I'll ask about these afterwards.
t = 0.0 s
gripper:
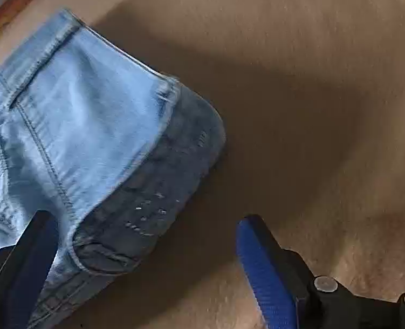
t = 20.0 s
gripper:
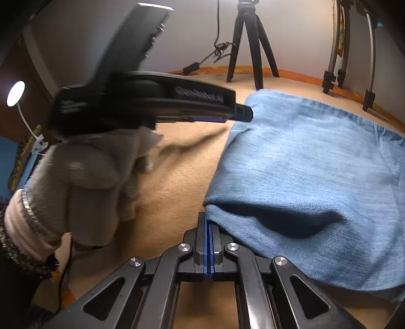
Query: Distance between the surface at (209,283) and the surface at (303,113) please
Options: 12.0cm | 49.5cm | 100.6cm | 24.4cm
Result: 24.4cm
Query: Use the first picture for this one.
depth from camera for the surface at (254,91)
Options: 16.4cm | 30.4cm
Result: 16.4cm
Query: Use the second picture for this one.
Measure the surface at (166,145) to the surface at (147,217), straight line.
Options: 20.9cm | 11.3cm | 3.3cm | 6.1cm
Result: 11.3cm
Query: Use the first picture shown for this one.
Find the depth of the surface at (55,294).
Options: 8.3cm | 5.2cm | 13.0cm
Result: 13.0cm
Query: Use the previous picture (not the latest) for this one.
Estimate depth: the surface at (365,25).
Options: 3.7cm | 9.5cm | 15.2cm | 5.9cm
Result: 15.2cm
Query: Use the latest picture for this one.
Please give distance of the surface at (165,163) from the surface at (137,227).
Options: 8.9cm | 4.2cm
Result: 8.9cm
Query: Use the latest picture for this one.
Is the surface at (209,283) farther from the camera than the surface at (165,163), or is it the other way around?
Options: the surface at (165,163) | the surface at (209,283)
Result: the surface at (165,163)
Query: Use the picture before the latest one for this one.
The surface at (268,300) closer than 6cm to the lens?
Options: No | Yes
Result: No
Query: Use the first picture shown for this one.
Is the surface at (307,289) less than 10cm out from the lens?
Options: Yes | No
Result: Yes
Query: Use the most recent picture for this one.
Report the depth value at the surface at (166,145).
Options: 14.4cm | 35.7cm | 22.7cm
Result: 22.7cm
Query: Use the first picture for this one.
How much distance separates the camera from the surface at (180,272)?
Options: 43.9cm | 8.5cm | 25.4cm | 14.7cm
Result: 14.7cm
